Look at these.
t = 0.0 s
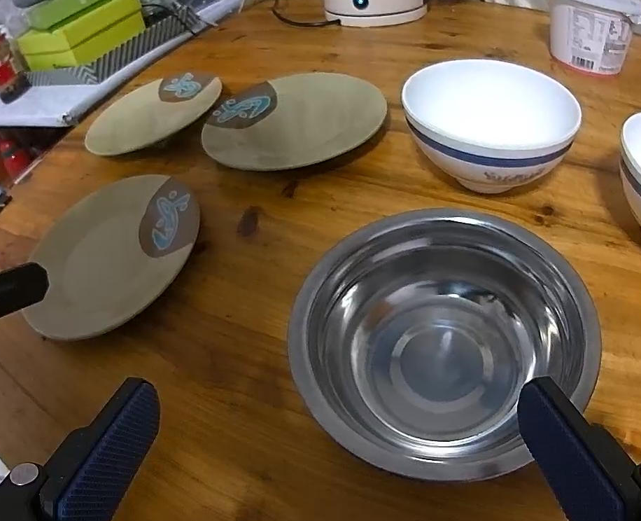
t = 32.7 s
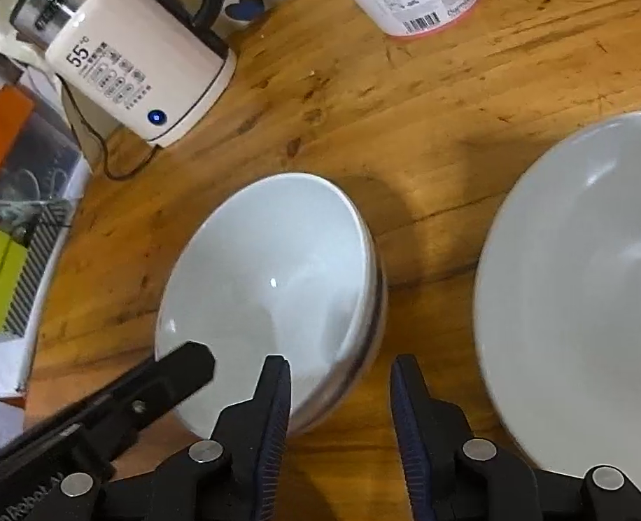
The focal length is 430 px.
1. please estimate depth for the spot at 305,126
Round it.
30 cm.
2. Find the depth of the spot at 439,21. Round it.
25 cm.
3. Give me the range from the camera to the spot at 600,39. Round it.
18 cm.
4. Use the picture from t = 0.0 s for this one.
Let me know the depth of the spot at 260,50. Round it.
49 cm.
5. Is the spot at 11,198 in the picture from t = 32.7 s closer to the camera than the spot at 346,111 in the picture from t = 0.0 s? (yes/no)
No.
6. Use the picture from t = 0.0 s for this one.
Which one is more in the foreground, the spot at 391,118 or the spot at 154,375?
The spot at 154,375.
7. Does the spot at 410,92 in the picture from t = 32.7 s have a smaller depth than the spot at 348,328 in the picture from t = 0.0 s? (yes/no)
No.
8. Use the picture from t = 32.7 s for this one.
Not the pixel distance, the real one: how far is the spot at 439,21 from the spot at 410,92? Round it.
6 cm.
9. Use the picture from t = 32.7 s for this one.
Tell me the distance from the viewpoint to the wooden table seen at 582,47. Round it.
19 cm.
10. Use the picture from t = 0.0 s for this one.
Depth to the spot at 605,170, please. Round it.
26 cm.
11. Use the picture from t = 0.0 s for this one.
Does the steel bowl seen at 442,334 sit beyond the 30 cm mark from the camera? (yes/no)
No.
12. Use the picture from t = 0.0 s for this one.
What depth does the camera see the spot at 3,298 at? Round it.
15 cm.
